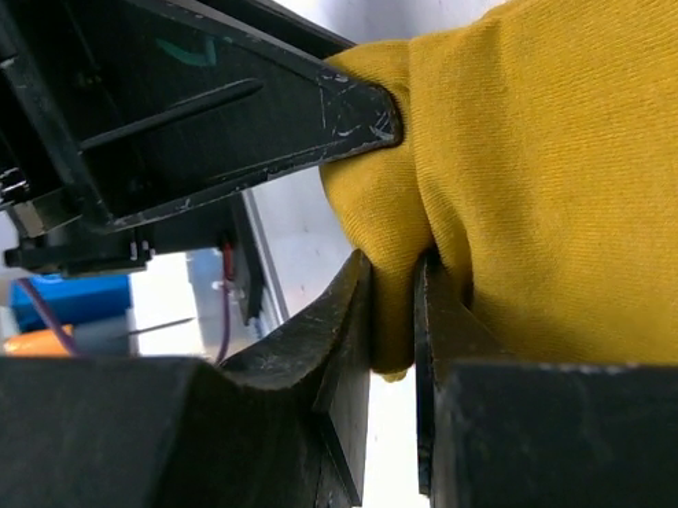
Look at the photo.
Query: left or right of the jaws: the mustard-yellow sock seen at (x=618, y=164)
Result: right
